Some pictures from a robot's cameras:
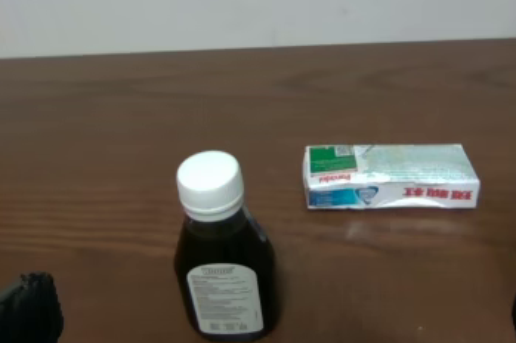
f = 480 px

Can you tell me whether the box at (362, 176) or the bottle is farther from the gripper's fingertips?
The box.
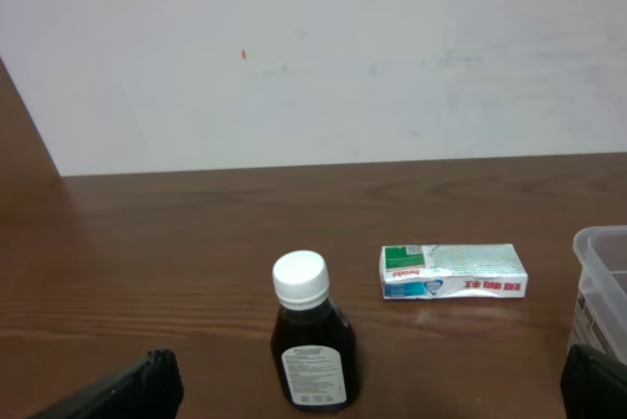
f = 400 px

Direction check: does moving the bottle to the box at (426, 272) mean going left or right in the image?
Right.
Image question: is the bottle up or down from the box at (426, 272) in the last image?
Down.
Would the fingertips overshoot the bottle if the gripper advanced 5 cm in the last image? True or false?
False.
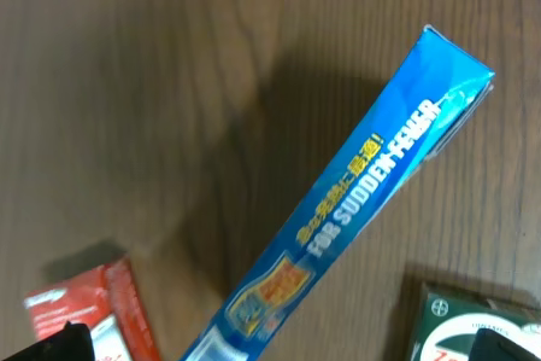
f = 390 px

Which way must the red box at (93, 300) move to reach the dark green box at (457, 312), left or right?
Right.
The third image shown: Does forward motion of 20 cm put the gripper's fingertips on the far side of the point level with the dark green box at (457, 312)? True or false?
True.
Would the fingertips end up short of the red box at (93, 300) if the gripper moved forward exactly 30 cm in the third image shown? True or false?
False.
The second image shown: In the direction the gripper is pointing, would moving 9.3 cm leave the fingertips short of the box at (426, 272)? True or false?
True.
